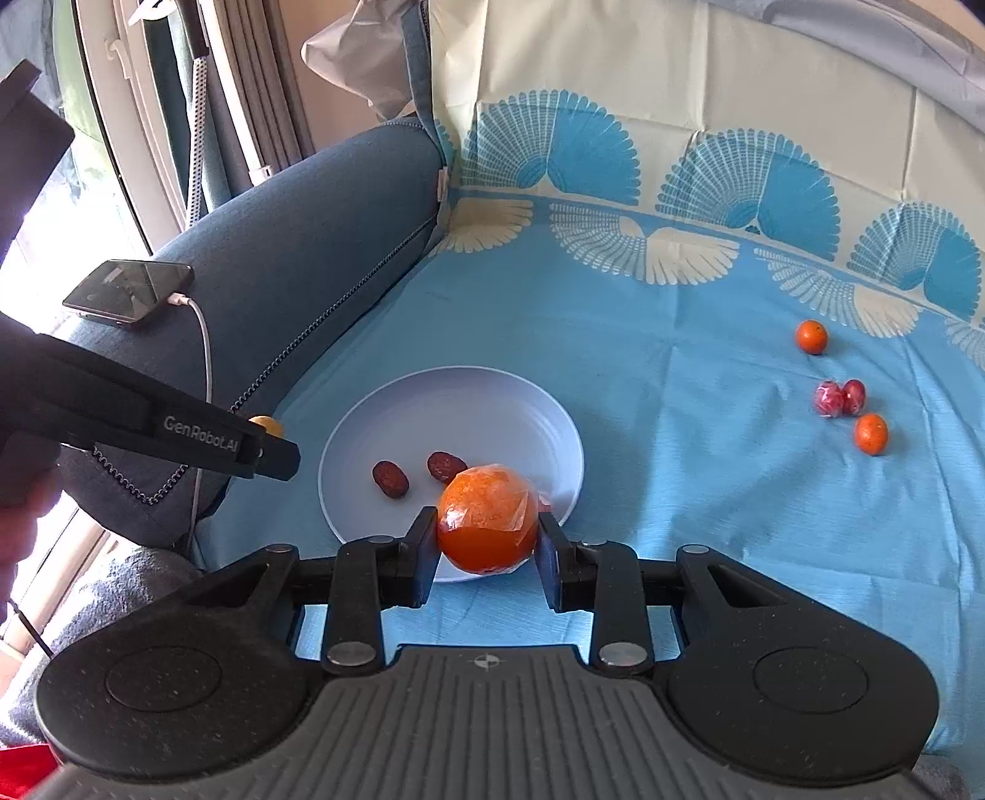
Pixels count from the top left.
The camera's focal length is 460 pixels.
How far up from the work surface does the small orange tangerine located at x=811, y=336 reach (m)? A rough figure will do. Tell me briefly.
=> I'd say 0.03 metres.
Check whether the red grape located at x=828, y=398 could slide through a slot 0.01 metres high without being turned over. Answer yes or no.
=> No.
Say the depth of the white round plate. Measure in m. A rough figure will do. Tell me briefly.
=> The depth is 0.38 metres.
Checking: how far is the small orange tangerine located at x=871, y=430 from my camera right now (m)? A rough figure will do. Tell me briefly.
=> 0.31 metres.
